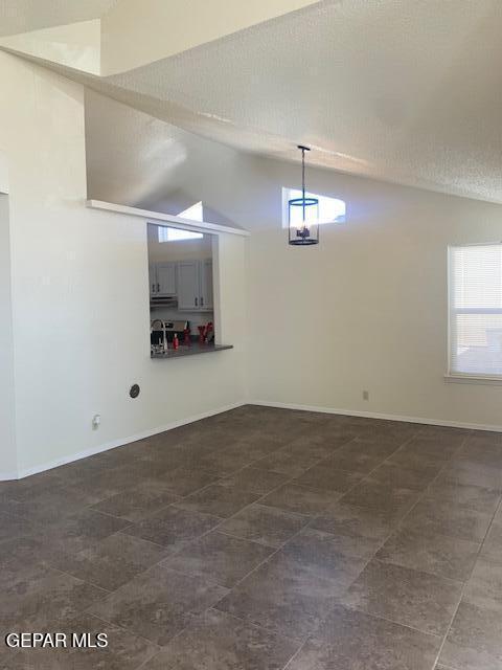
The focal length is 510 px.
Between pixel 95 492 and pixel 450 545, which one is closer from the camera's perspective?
pixel 450 545

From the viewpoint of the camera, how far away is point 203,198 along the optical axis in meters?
7.01

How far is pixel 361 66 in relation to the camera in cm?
246

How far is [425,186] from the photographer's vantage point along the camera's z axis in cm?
511

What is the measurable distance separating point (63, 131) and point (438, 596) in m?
4.29

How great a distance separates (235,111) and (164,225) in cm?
209

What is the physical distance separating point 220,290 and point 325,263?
1.37 metres

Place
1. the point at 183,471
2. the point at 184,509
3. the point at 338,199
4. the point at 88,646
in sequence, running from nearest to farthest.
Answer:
the point at 88,646, the point at 184,509, the point at 183,471, the point at 338,199

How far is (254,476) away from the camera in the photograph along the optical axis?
4.08m

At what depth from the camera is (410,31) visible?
81.7 inches

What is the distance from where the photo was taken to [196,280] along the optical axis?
731cm

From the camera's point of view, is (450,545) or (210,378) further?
(210,378)

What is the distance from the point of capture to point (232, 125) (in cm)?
415

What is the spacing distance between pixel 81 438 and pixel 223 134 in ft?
10.4

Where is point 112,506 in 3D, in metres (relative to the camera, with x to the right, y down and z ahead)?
(-0.95, 1.18, 3.52)

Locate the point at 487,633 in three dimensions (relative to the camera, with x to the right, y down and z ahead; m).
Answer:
(0.97, 1.23, 2.10)

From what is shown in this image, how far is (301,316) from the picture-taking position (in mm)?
6484

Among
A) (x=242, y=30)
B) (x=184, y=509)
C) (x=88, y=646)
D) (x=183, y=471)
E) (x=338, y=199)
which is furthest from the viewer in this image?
(x=338, y=199)

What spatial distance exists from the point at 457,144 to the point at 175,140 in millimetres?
3691

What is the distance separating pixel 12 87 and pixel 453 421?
5.20 meters

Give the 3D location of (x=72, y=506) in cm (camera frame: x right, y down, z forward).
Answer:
(-123, 118, 352)

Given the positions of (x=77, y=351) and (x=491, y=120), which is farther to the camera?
(x=77, y=351)

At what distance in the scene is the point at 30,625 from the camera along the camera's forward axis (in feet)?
7.18
